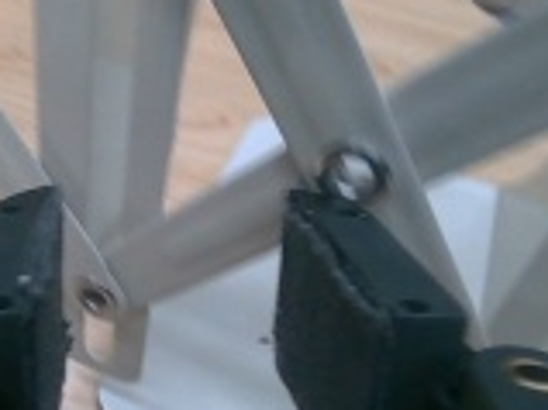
From the camera's point of view, is point <529, 94> or point <253, 335> farther away?
point <253, 335>
which one is more distant point <432, 339> or point <167, 256>
point <167, 256>
Point <546, 111> closer than point <8, 239>? Return a boolean.
false
Quick one: depth of point <491, 70>?
approx. 11.3 cm
Tell me the distance between point <529, 94> and point <167, 256>.
approx. 6.6 cm
So how far is point <253, 335> from point <491, 70>?
approx. 11.1 cm
Give an estimate of the distance between point <546, 111> and point <8, 239>.
approx. 7.6 cm
